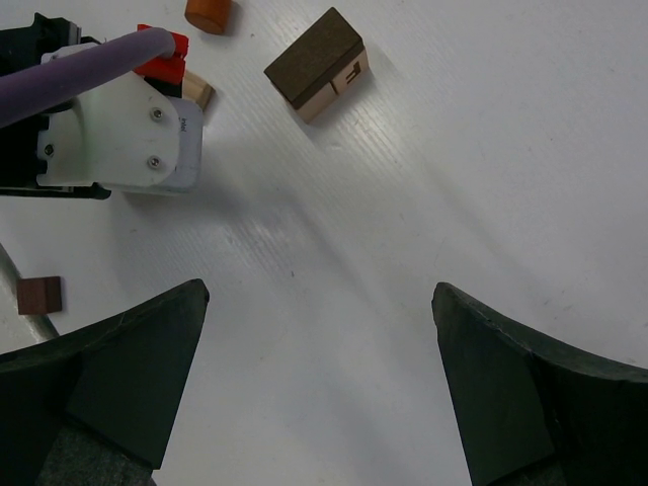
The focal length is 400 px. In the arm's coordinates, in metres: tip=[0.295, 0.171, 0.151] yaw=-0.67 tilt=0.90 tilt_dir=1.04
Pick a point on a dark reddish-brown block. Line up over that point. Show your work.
Dark reddish-brown block: pixel (38, 294)
Where the gripper would land: (361, 269)
Offset right in the picture: about -0.261 m
Offset up in the picture: about -0.022 m
Picture right, in the arm's axes = (cos(yaw), sin(yaw)) = (cos(-0.67), sin(-0.67)) = (0.784, -0.621)
Picture up, in the arm's axes = (-sin(yaw), cos(yaw)) = (0.621, 0.784)
Move = offset right * picture right + offset up * picture up = -0.261 * (0.784, -0.621) + (-0.022) * (0.621, 0.784) = (-0.218, 0.145) m
New position = tip + move = (0.295, 0.171) + (-0.218, 0.145) = (0.077, 0.316) m
Length of the move = sqrt((-0.218)^2 + 0.145^2) = 0.262 m
Lined up before moving (within 0.02 m)? 0.262 >= 0.02, so no
